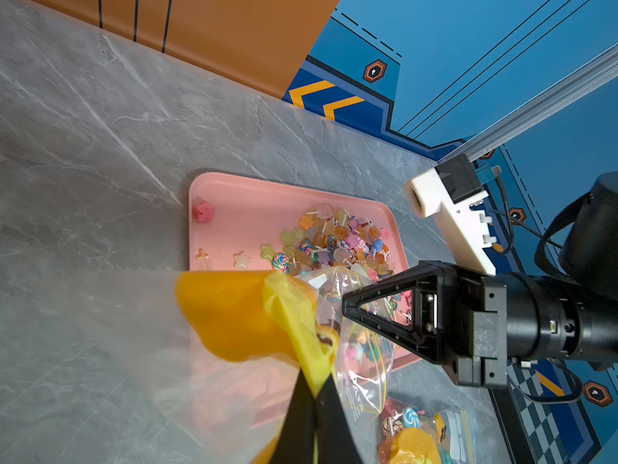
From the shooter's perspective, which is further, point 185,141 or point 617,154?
point 617,154

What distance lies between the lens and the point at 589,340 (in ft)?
0.545

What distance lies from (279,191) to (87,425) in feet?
0.970

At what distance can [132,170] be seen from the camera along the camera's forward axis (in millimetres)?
291

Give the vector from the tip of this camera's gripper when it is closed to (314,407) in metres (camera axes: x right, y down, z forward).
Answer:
(-0.001, -0.004, -0.024)

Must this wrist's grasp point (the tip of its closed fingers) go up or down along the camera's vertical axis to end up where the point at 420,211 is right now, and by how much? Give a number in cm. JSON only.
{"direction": "up", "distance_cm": 6.5}

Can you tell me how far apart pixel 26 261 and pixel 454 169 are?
0.350m

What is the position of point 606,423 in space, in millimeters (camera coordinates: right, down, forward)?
(619, 373, 528)

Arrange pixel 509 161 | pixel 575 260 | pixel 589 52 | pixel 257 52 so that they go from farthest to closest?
pixel 509 161, pixel 589 52, pixel 257 52, pixel 575 260

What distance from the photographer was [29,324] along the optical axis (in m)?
0.210

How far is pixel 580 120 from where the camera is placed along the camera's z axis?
57.8 centimetres

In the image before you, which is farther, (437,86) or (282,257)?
(437,86)

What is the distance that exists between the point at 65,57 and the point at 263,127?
238mm

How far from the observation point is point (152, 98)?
0.336 m

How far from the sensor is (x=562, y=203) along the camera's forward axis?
59.9 centimetres

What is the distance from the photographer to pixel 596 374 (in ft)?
1.772

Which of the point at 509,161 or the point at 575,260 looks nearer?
the point at 575,260

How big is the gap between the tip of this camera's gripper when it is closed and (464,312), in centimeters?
12.5

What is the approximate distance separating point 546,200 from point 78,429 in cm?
89.8

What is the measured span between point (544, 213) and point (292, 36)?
695 millimetres

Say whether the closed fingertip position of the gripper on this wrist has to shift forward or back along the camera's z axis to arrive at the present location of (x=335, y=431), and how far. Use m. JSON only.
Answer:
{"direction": "back", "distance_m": 0.033}

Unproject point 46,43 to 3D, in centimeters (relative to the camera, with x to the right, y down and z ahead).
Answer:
(-28.7, -19.3, 29.0)

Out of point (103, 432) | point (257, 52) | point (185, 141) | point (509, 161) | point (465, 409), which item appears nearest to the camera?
point (103, 432)

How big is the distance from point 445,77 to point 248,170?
0.454 m

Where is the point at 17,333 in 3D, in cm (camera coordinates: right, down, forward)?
(-22.2, 7.2, 20.5)

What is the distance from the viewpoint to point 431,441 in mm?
345

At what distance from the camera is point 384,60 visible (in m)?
0.467
